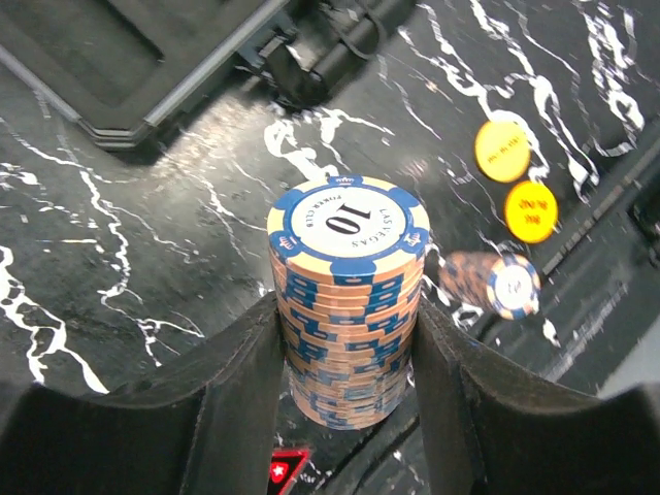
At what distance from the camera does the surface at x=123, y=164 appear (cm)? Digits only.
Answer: 28.3
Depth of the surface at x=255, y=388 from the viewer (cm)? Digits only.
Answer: 9.9
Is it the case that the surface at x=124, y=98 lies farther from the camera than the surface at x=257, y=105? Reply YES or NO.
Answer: NO
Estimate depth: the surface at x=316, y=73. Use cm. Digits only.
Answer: 28.6
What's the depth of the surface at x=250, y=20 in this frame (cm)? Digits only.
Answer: 24.3
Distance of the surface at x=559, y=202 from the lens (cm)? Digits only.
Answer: 36.9
